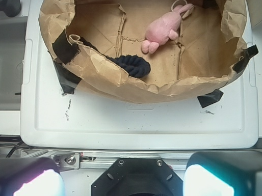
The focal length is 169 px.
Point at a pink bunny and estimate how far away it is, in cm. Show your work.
Location: (164, 28)
Endpoints: (160, 17), (174, 39)
Size in pixels = √((174 − 160)² + (39 − 17)²) = 26 px
Physical size ≈ 4.3 cm
Distance = focal length × physical size ÷ size in pixels = 169 × 4.3 ÷ 26 = 27.9 cm
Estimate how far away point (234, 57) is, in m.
0.183
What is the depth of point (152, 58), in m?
0.292
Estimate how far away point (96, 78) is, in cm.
17.2
